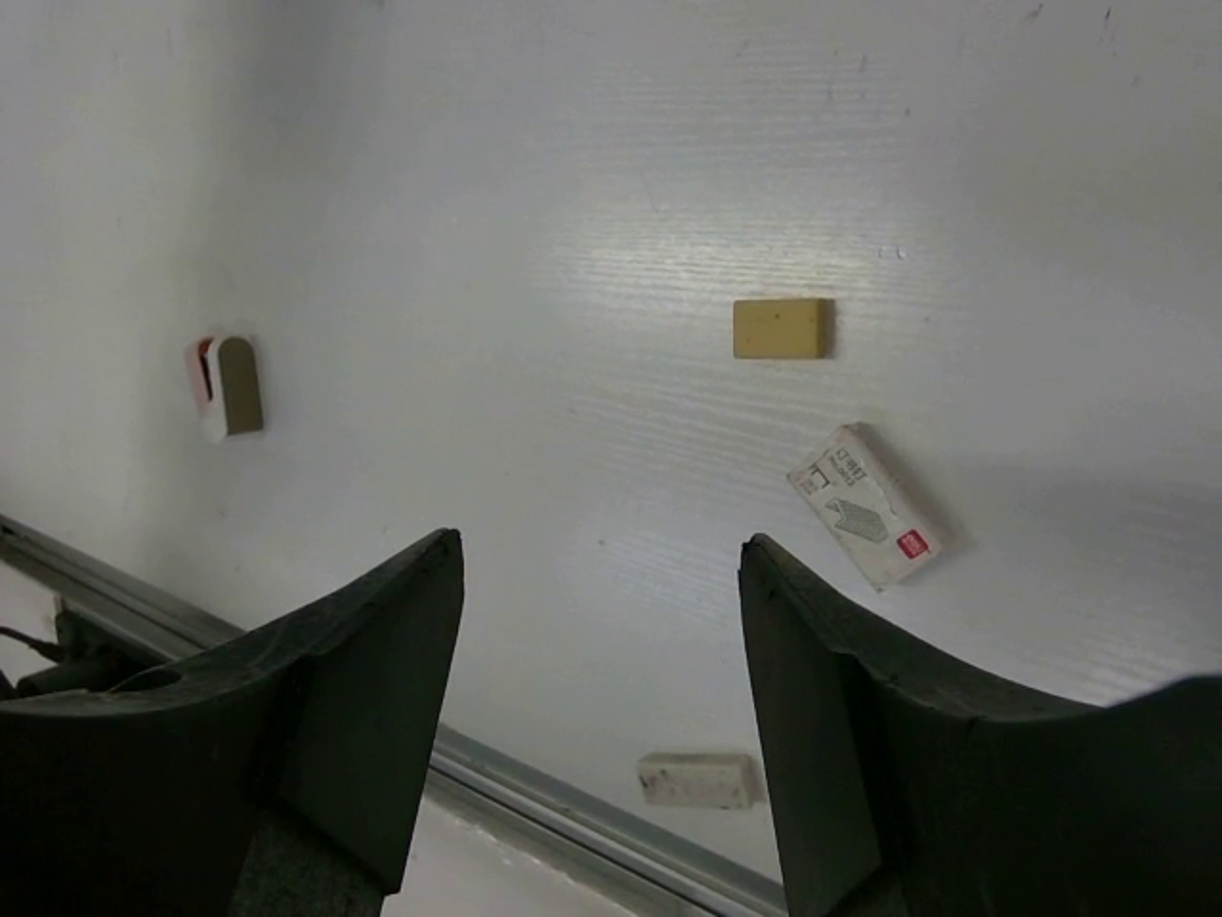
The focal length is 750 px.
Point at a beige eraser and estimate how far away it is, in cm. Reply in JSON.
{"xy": [774, 329], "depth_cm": 27.5}
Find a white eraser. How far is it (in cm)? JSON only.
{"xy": [846, 486], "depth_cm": 26.8}
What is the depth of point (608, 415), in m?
0.33
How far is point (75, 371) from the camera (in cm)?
58.1
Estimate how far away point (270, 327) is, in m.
0.44
